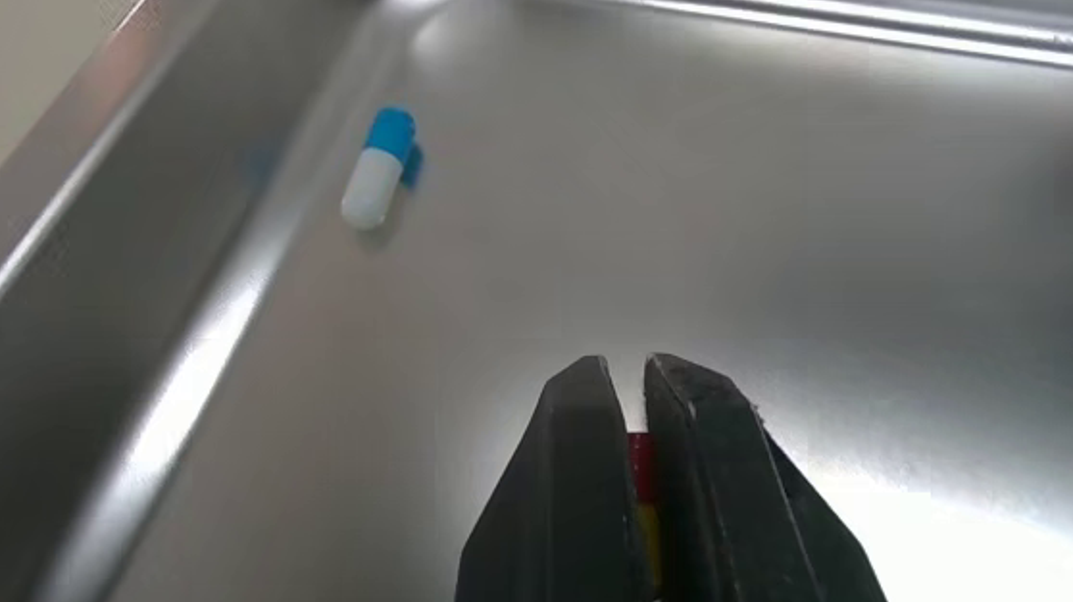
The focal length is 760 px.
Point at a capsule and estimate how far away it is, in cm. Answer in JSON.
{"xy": [393, 133], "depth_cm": 12.6}
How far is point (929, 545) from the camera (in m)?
0.093
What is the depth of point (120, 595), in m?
0.097
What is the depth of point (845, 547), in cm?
6.4
